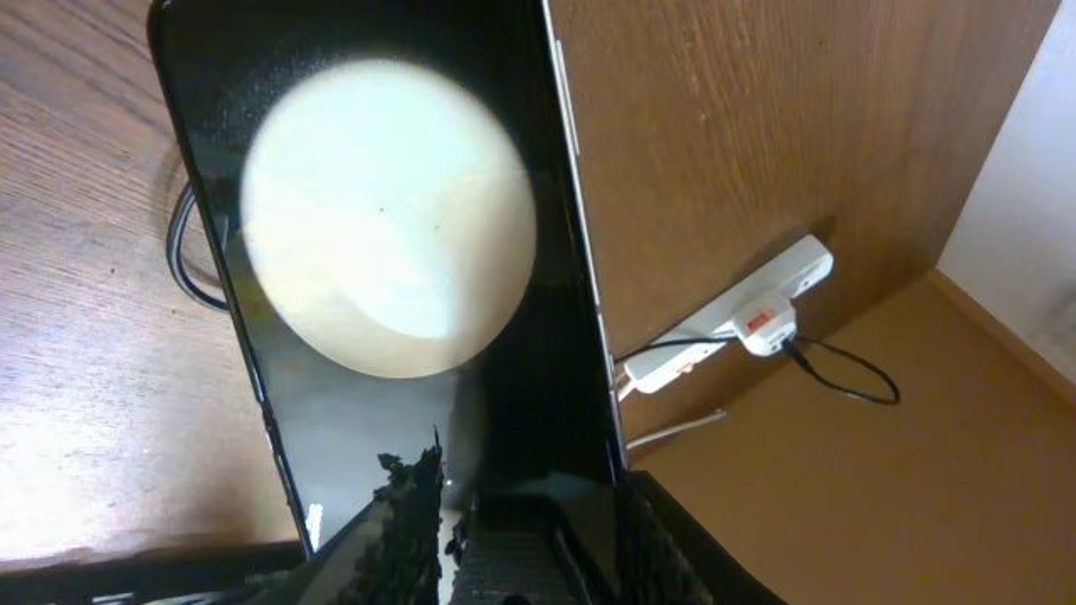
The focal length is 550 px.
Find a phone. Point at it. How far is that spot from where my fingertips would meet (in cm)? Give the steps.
Where the fingertips would meet: pixel (533, 496), depth ≈ 9.5 cm
Phone: pixel (510, 392), depth ≈ 10.4 cm
Forward = object depth - fingertip depth = 10.4 - 9.5 = 0.9 cm
Right of the fingertips ≈ -0.4 cm
Down from the fingertips ≈ -1.7 cm
Distance = sqrt(forward^2 + right^2 + down^2) = sqrt(0.9^2 + (-0.4)^2 + (-1.7)^2) = 2.0 cm
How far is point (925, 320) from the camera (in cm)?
78.2
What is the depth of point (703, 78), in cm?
26.7
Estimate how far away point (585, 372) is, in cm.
10.0
